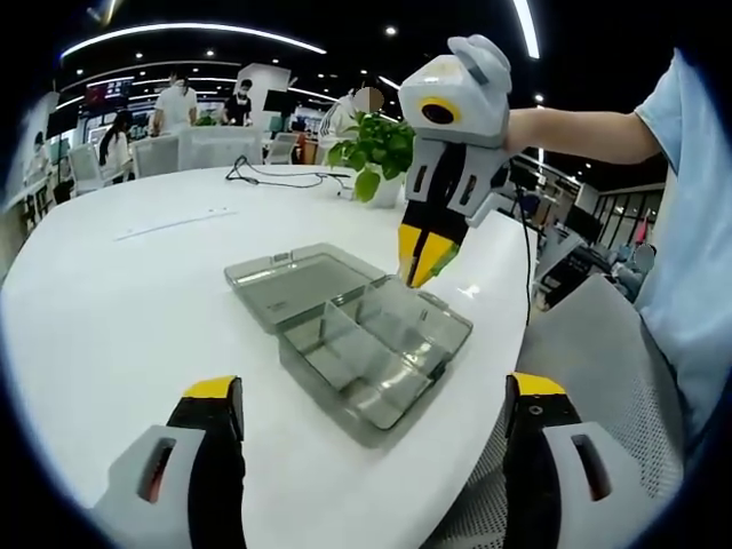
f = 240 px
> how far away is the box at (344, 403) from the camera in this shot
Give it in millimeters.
178
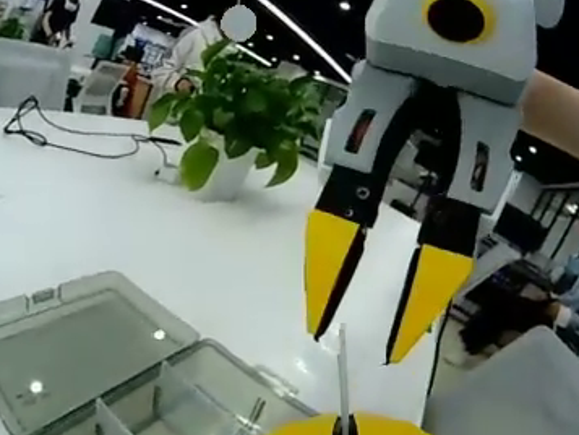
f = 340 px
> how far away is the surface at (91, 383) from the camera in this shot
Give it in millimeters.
169
